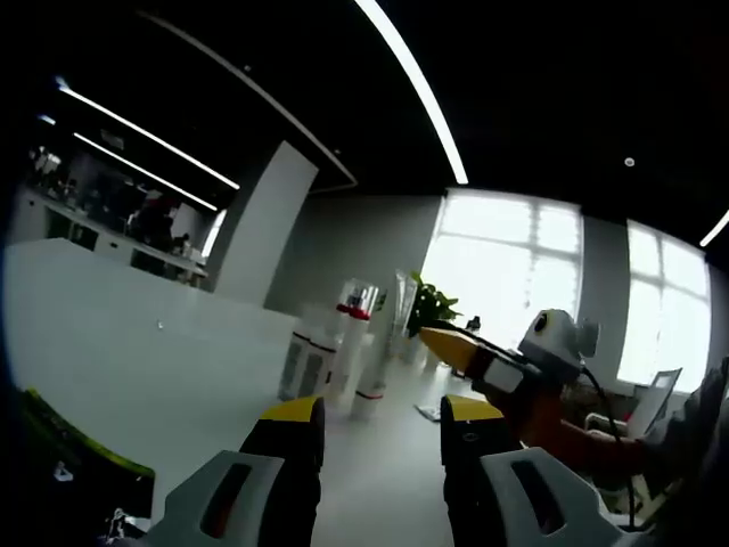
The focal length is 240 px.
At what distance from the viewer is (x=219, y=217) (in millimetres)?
4456

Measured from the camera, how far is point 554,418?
158 millimetres

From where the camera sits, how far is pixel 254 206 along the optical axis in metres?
2.380

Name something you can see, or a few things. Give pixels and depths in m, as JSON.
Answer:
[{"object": "bottle", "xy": [349, 342], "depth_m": 0.304}]

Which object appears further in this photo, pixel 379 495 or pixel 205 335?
pixel 205 335

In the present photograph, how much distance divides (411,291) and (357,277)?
8.804 feet

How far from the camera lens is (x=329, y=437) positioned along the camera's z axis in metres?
0.203

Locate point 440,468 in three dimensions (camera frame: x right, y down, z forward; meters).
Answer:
(0.064, 0.180, 0.185)

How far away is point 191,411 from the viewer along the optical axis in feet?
0.453

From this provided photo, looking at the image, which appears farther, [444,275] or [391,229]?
[391,229]

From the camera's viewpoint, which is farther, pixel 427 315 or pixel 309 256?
pixel 309 256

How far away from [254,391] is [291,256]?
12.434 ft

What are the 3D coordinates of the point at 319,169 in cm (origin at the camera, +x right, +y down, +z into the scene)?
(-82.3, -171.4, 315.9)

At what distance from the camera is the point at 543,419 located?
16.2 centimetres

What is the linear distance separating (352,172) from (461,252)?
1.915 meters

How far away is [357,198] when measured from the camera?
11.175 feet

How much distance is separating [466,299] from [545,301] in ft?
2.637

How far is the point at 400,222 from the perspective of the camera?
9.501 ft
